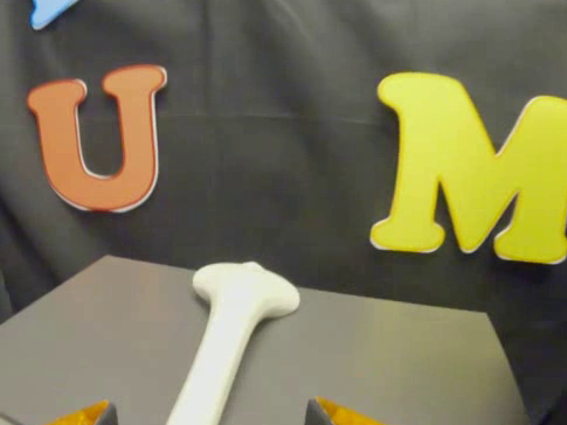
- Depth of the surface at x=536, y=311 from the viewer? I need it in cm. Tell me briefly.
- Looks like 57.2 cm.
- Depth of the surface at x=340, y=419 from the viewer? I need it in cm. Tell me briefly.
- Looks like 12.3 cm.
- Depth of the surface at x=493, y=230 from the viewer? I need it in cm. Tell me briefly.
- Looks like 54.6 cm.
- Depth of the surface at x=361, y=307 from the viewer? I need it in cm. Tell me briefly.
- Looks like 39.1 cm.
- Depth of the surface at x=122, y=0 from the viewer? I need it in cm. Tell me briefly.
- Looks like 52.0 cm.
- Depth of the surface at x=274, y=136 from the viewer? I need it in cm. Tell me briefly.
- Looks like 57.6 cm.
